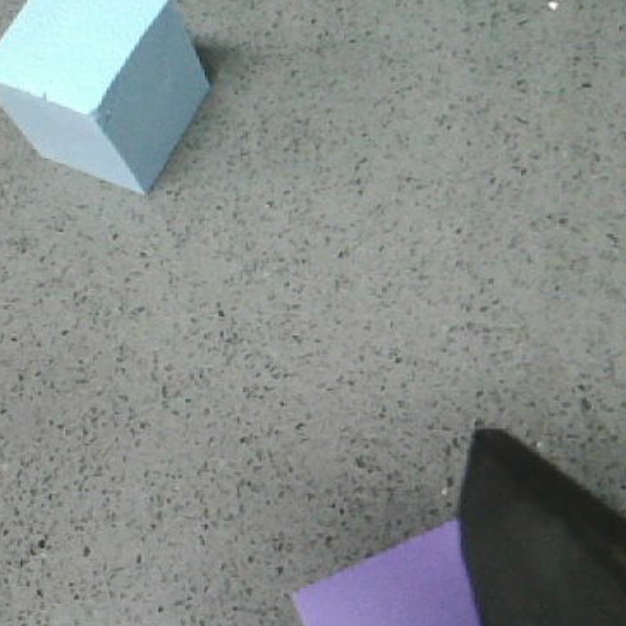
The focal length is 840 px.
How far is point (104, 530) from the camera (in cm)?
30.7
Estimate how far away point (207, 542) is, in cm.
29.6
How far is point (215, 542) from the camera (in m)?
0.30
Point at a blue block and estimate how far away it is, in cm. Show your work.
Position in the image: (97, 73)
Endpoints: (14, 21), (188, 123)
Apparent size = sqrt((188 - 14)**2 + (123 - 21)**2) = 202 px
Actual size ~ 8.2 cm
Depth = focal length * actual size / apparent size = 840 * 8.2 / 202 = 34.1 cm
